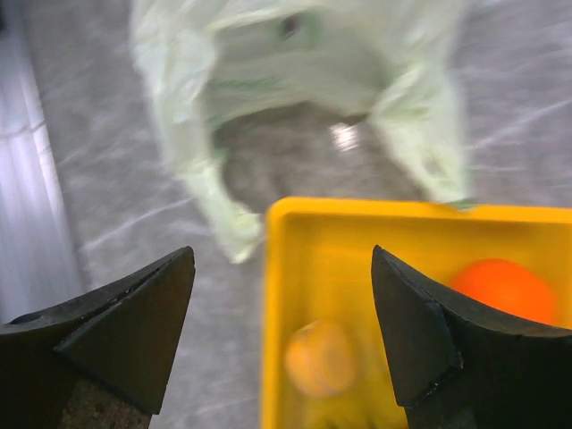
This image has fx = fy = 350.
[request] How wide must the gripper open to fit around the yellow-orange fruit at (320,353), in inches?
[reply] 2.3
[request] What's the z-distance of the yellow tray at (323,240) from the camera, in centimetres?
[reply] 33.5
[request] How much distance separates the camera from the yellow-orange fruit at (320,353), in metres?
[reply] 0.285
